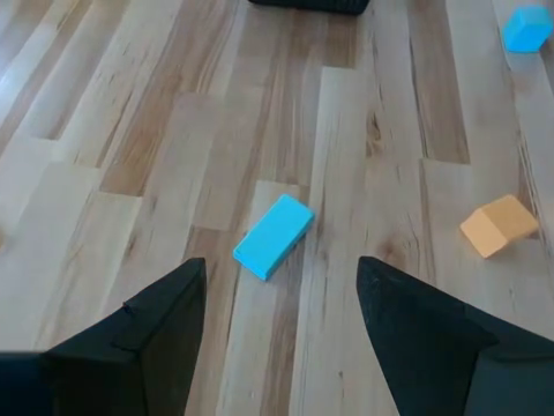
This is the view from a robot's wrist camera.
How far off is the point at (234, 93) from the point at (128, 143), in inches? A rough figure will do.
It's about 4 in.

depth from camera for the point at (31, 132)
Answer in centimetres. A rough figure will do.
It's 32 cm away.

